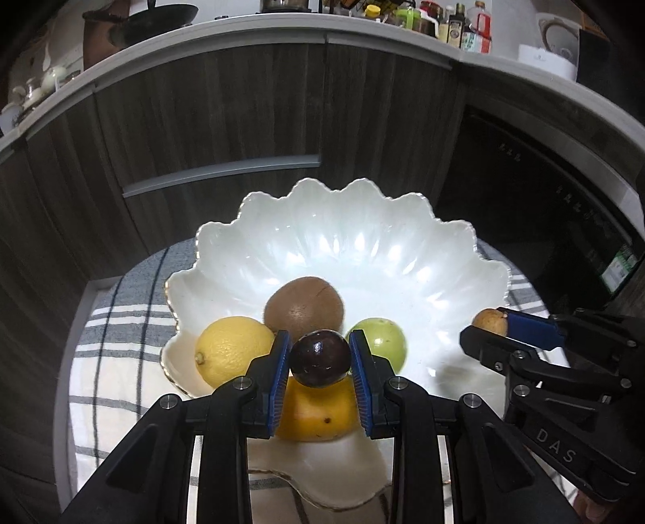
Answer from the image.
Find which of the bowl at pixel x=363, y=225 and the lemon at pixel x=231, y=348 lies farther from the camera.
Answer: the bowl
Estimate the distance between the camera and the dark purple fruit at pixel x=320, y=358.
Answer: 10.3 cm
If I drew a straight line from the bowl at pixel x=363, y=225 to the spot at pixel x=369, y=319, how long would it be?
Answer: 13.0 cm
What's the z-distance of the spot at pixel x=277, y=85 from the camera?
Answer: 45.0 cm
